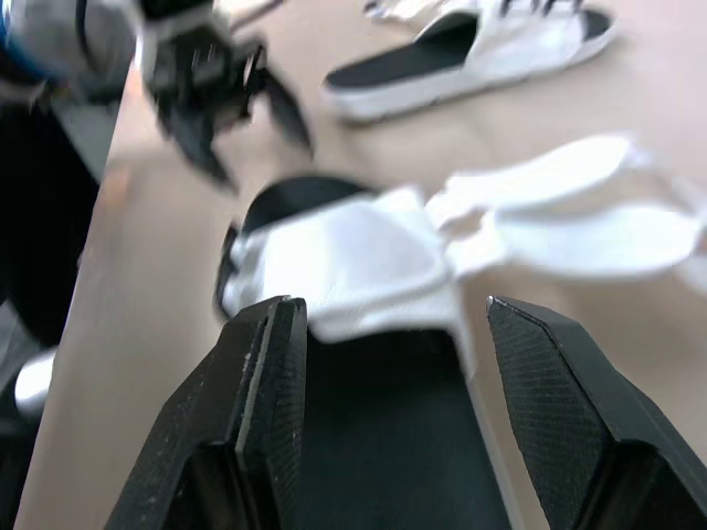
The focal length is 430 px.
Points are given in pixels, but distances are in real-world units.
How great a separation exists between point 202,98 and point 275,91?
51 millimetres

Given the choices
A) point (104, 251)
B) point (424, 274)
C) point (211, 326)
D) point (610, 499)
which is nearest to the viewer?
point (610, 499)

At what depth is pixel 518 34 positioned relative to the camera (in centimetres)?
31.3

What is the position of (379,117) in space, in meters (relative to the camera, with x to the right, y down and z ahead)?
(0.019, -0.117, 0.330)

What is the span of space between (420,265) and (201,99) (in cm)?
18.4

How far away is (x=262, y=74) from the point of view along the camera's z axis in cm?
27.2

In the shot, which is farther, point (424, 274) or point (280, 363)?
point (424, 274)

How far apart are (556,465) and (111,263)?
28.0 centimetres

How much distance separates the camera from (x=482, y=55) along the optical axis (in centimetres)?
31.5

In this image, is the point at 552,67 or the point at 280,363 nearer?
the point at 280,363

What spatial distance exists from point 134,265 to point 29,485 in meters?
0.127

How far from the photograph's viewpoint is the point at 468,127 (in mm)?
309

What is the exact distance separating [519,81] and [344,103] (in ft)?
0.469

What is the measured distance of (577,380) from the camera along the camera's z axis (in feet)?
0.212

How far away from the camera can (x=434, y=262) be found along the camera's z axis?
15.8cm

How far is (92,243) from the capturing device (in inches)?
11.44

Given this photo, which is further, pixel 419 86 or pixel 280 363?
pixel 419 86

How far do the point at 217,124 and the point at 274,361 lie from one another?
24.1cm

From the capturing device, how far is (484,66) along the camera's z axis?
12.58 inches

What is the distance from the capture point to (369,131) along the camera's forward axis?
32.4 cm

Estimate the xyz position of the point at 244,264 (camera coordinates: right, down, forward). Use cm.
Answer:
(-5.0, -0.2, 19.5)

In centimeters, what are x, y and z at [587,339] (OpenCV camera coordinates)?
(4.0, 1.2, 7.4)

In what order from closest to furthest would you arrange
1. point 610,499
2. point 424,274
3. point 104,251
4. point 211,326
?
point 610,499 < point 424,274 < point 211,326 < point 104,251
